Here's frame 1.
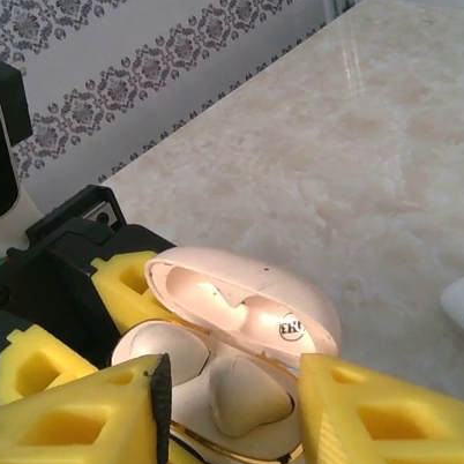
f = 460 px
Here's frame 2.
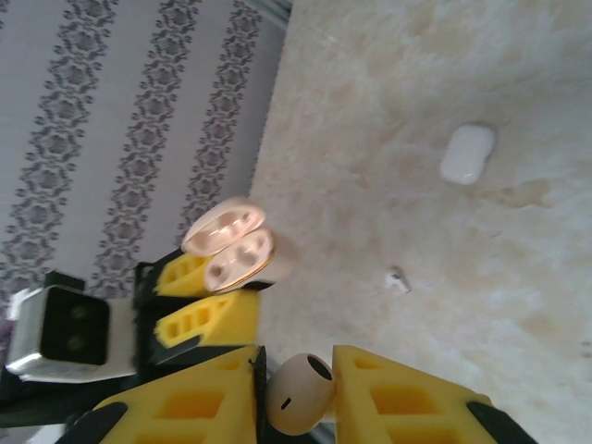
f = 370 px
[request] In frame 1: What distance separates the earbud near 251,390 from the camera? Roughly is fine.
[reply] Approx. 10cm.
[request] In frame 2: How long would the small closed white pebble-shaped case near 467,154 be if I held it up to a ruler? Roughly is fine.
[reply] Approx. 6cm.
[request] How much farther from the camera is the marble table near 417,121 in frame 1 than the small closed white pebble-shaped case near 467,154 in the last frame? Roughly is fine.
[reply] 15cm.
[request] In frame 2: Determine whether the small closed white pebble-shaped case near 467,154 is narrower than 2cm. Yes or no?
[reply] No.
